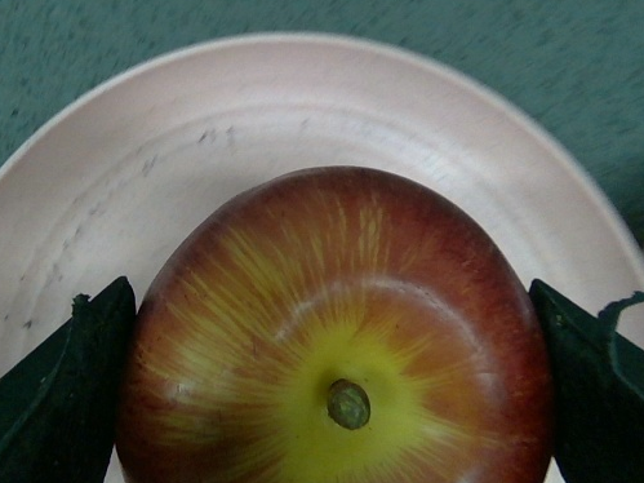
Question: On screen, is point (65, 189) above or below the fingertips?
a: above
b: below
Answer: a: above

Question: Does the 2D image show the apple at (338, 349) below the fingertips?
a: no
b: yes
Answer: b: yes

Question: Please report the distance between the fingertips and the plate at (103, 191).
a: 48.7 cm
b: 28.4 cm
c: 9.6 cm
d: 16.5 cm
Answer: c: 9.6 cm

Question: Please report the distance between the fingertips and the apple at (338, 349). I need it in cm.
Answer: 2.7 cm

